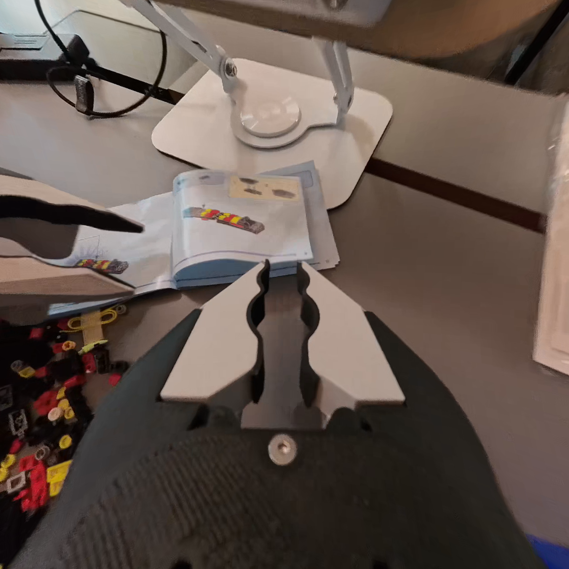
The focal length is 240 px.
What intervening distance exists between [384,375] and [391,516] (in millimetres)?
33

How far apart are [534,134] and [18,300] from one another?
42.9 centimetres

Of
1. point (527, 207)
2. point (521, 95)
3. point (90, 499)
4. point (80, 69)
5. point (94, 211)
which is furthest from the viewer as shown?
point (80, 69)

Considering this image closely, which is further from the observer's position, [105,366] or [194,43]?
[194,43]

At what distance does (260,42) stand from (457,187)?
31.3cm

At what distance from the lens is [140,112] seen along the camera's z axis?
11.01 inches

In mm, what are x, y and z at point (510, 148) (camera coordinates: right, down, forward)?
(218, -131, 230)

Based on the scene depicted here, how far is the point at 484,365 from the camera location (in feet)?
0.545

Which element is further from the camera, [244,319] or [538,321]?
[538,321]

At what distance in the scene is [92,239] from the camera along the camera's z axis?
21.6 cm

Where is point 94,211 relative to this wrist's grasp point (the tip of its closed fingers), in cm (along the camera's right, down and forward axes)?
(-12.8, -3.5, 0.8)

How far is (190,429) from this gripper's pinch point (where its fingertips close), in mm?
110

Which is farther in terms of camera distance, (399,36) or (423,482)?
(399,36)

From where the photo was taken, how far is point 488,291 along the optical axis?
18.4 cm

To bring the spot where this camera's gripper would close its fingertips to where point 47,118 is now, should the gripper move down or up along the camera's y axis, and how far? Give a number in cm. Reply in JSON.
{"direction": "up", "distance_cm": 18.4}

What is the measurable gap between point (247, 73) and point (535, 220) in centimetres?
33.7

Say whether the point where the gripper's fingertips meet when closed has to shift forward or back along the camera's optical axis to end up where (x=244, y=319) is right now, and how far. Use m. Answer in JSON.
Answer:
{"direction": "back", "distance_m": 0.064}

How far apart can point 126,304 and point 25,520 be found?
140mm

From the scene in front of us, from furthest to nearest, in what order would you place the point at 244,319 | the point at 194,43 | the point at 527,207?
the point at 194,43, the point at 527,207, the point at 244,319

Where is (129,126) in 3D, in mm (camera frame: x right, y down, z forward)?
(-176, -180, 272)

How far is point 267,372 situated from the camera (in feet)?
0.564

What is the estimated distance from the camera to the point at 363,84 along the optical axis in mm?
274

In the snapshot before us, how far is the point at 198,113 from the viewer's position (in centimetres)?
26.7

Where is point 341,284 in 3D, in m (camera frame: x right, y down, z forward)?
(0.046, 0.000, 0.192)

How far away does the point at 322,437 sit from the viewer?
0.170 ft

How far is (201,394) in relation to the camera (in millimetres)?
64

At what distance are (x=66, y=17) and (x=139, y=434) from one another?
618 mm
